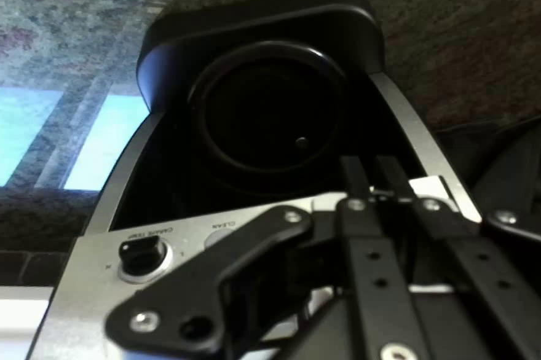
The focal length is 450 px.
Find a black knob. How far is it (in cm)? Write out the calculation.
Location: (141, 251)
Opposite edges: (120, 260), (167, 252)
Apparent size = sqrt((167 - 120)^2 + (260 - 252)^2) = 48 px
Real size ≈ 1.9 cm
Distance = focal length * real size / apparent size = 450 * 1.9 / 48 = 17.8 cm
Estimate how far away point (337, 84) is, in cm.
35.9
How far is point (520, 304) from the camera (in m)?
0.081
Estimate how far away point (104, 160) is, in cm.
45.0
